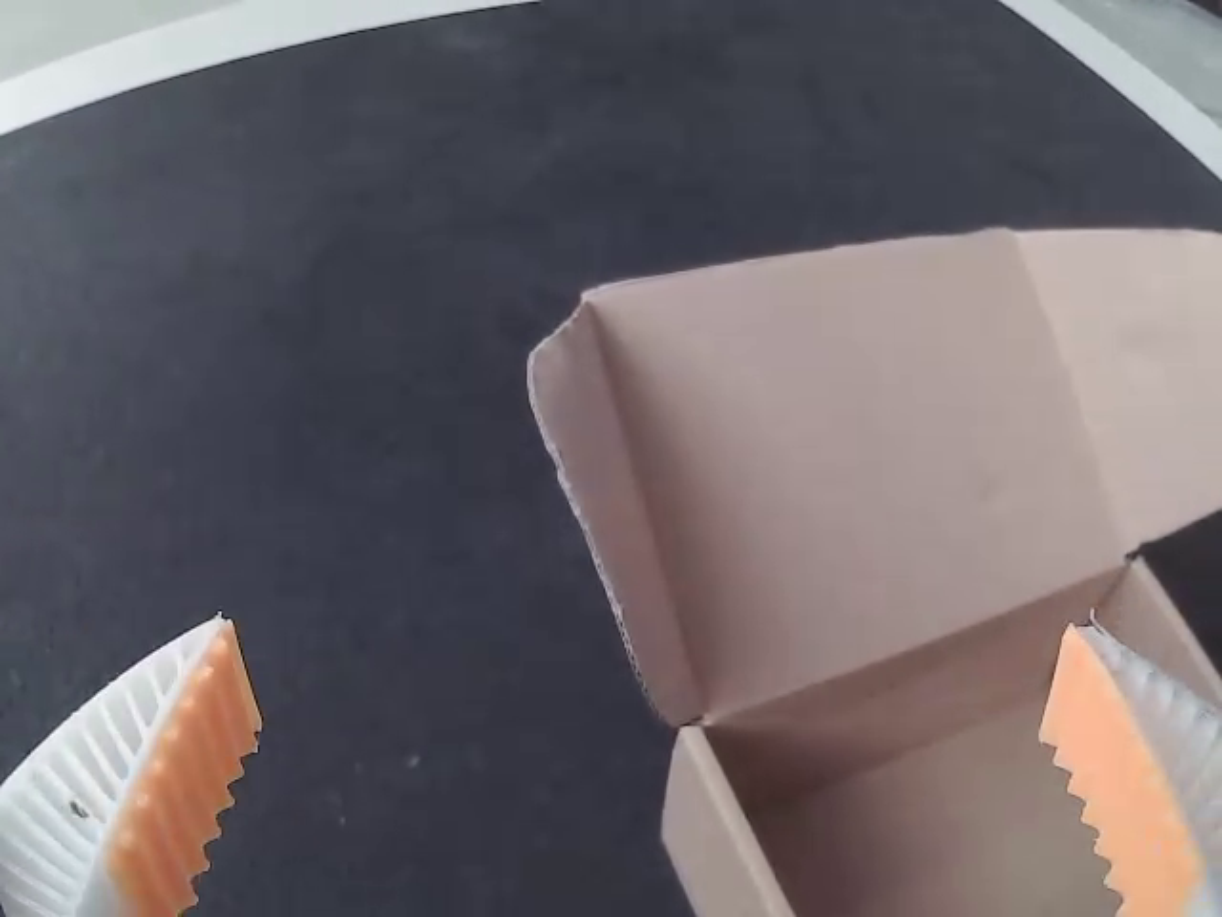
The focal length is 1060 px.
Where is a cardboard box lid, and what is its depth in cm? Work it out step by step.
Pixel: (837, 457)
Edge pixels: (852, 247), (977, 622)
Size in pixels = √((977 − 852)² + (622 − 247)²) = 395 px
Actual size ≈ 12.7 cm
Depth = focal length × actual size / size in pixels = 1060 × 12.7 / 395 = 34.1 cm
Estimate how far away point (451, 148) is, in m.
0.634
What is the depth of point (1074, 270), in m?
0.342
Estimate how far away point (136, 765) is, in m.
0.095
